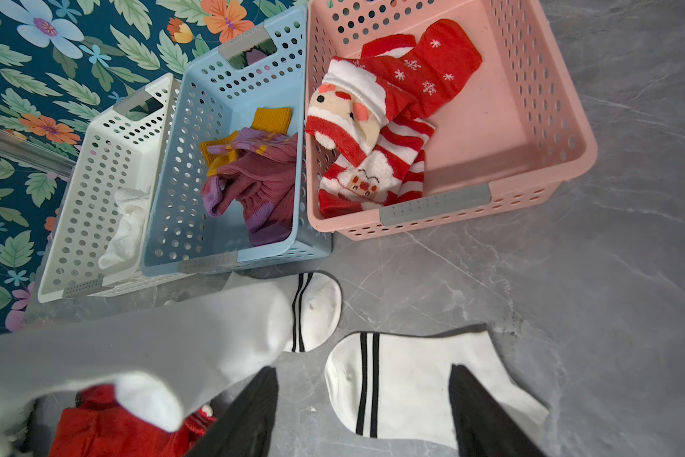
* **the white sock at pixel [389, 403] z-depth:** 24 cm
* **the white sock at pixel [389, 403] in-plane end effector correction:** right: 3 cm and down: 15 cm
